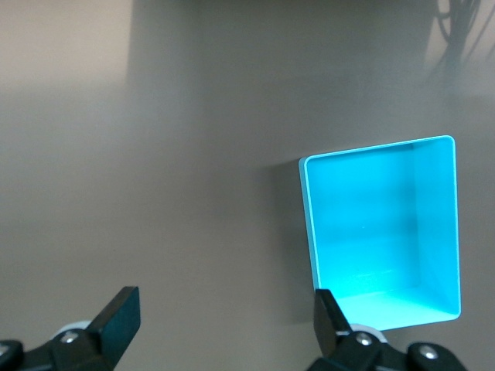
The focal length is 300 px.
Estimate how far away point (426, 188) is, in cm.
53.3
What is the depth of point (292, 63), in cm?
52.0
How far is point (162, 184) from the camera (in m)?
0.542
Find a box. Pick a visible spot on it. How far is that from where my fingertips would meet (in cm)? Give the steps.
Where the fingertips would meet: at (229, 295), depth ≈ 16.4 cm
Box: at (370, 233), depth ≈ 56.8 cm
Ahead = object depth - fingertip depth = 56.8 - 16.4 = 40.4 cm
Right of the fingertips ≈ 24.2 cm
Down from the fingertips ≈ 2.9 cm
Total distance = √(ahead² + right² + down²) = √(40.4² + 24.2² + 2.9²) = 47.2 cm
